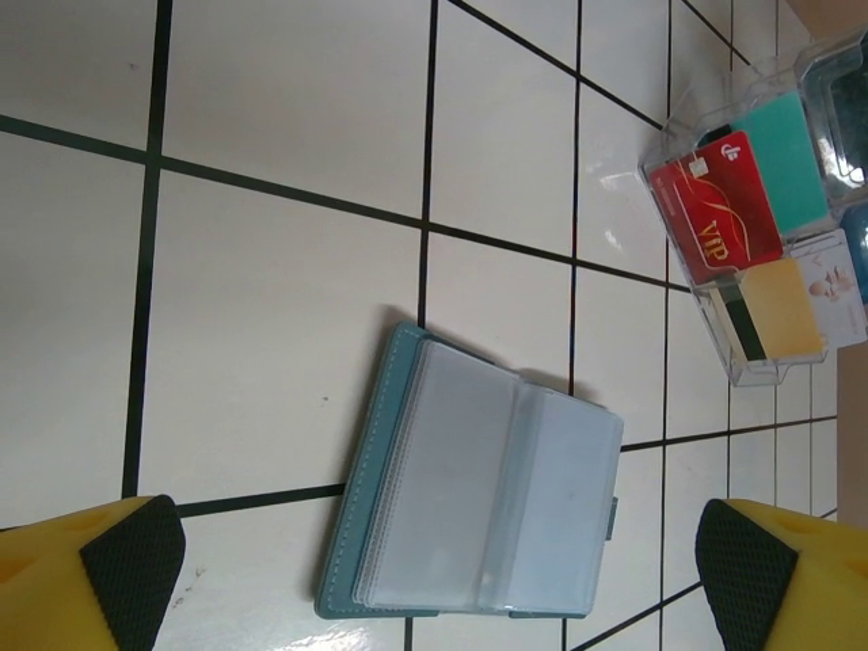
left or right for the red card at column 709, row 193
Right, as far as I can tell.
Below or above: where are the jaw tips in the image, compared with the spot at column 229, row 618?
The jaw tips appear above the spot at column 229, row 618 in the image.
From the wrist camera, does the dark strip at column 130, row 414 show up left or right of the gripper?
Left for the dark strip at column 130, row 414.
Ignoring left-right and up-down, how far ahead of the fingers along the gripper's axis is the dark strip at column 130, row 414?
I'd say 5 centimeters.
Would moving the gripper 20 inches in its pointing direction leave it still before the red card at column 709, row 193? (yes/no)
No.
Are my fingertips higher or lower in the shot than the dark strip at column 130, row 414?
The fingertips are lower in the shot.
